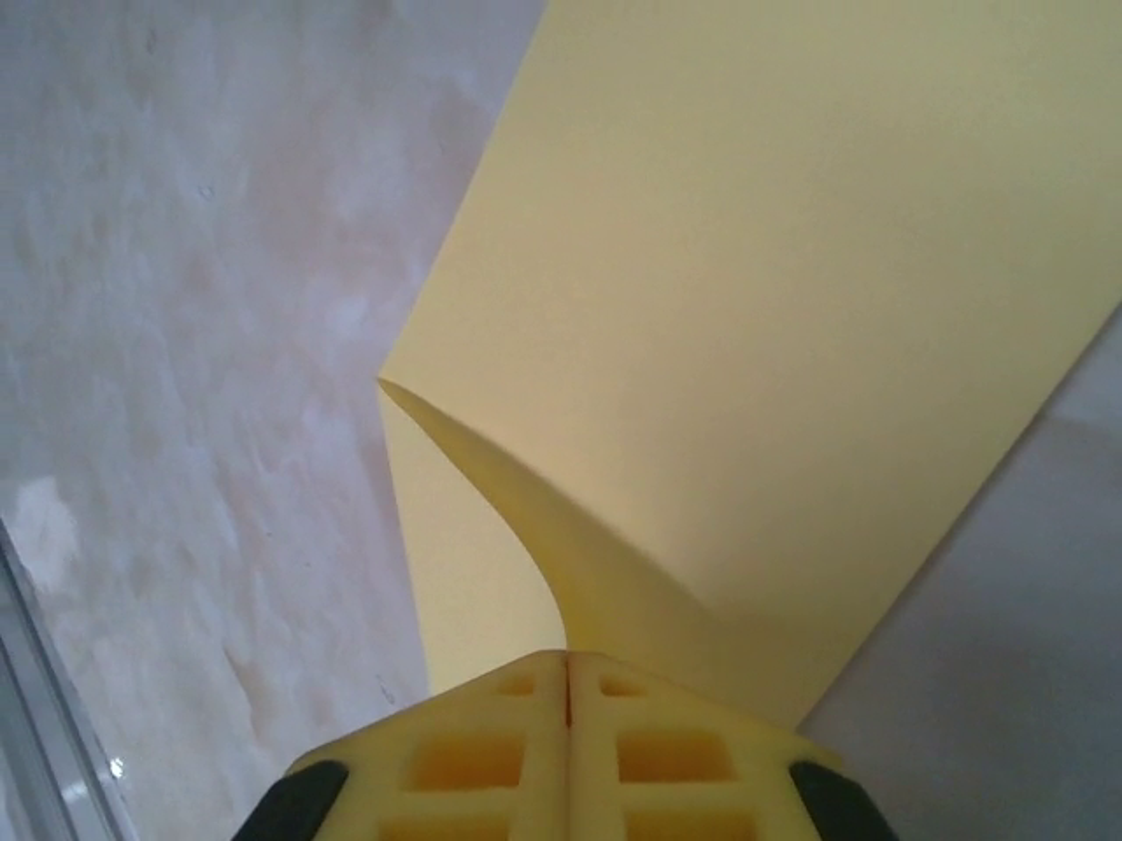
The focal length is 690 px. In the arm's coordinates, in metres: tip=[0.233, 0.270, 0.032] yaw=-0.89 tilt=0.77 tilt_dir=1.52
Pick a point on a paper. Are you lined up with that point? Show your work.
Paper: at (777, 261)
Going straight down, the gripper lands at: (638, 652)
Gap right in the image ~ 0.023 m
Gap up in the image ~ 0.059 m
Image right, in the arm's axes = (cos(yaw), sin(yaw)) = (cos(-0.89), sin(-0.89)) = (0.629, -0.777)
Image up, in the arm's axes = (-sin(yaw), cos(yaw)) = (0.777, 0.629)
Move = gap right * image right + gap up * image up = 0.023 * (0.629, -0.777) + 0.059 * (0.777, 0.629) = (0.060, 0.019) m
New position = tip + move = (0.233, 0.270) + (0.060, 0.019) = (0.293, 0.289) m
Distance to move = sqrt(0.060**2 + 0.019**2) = 0.063 m
Lined up (within 0.02 m)? 0.063 >= 0.02, so no
